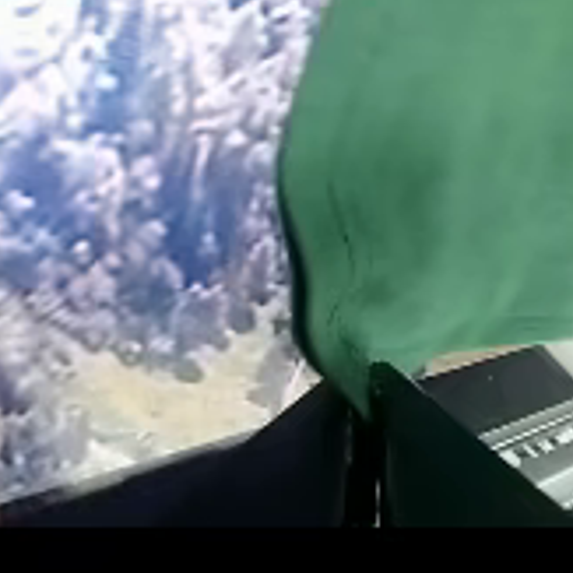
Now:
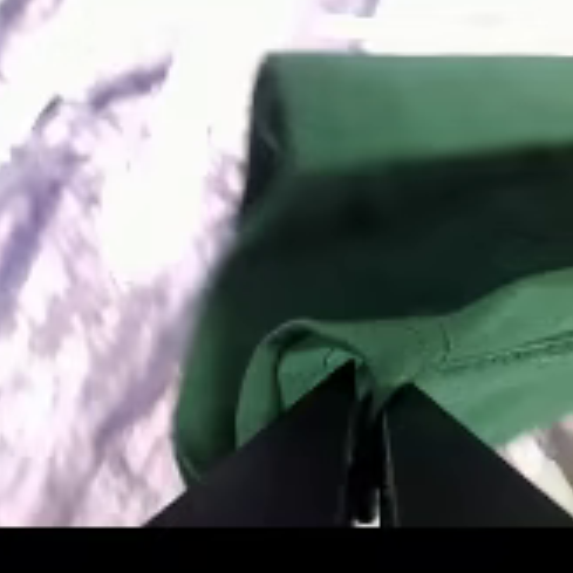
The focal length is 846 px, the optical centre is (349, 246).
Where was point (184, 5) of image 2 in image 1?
out of view
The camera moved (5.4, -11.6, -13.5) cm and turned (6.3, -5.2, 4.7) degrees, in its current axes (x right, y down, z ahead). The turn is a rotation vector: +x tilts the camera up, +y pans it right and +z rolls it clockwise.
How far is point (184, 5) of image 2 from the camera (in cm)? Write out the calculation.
Match in image 1: out of view, so can't triangulate
Estimated depth ≈ 19.4 cm
